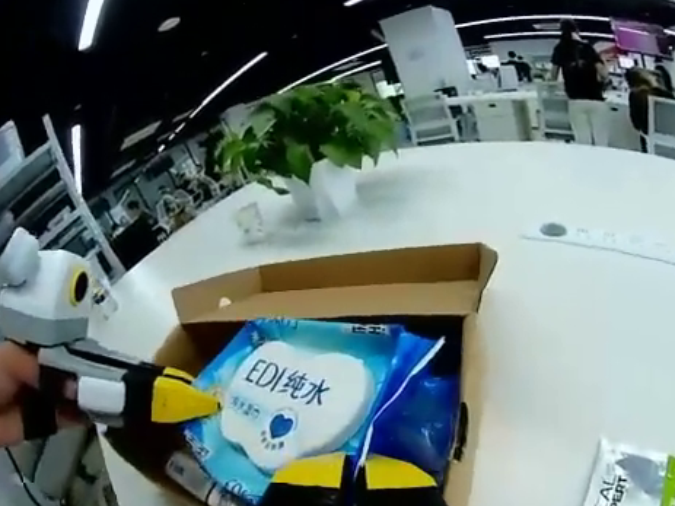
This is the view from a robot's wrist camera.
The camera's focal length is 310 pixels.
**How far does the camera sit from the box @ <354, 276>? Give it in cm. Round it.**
37 centimetres

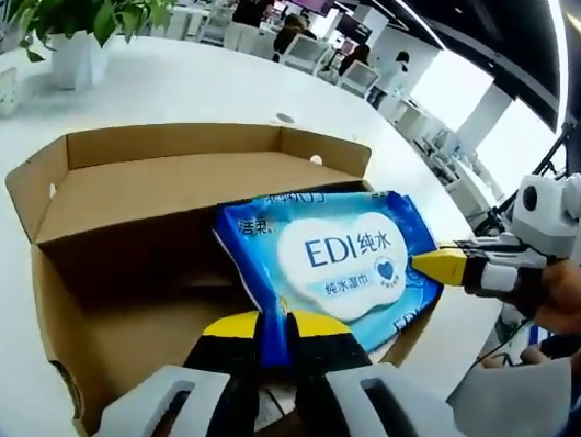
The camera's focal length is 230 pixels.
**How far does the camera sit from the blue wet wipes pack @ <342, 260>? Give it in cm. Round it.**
15 centimetres

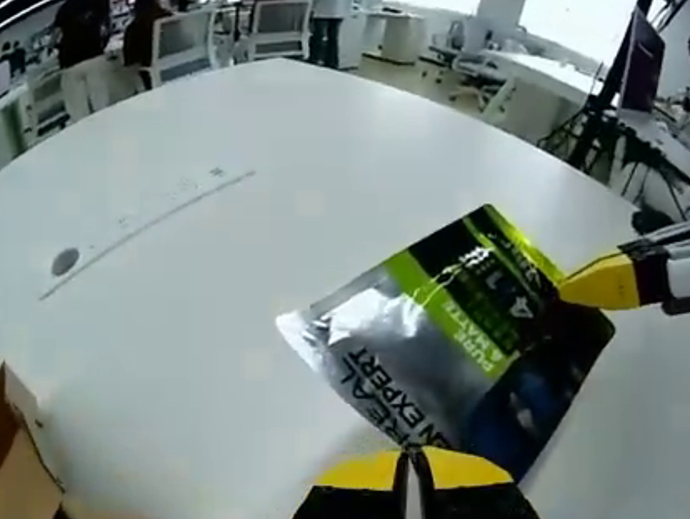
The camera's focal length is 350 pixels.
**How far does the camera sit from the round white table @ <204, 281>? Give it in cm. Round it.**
28 centimetres

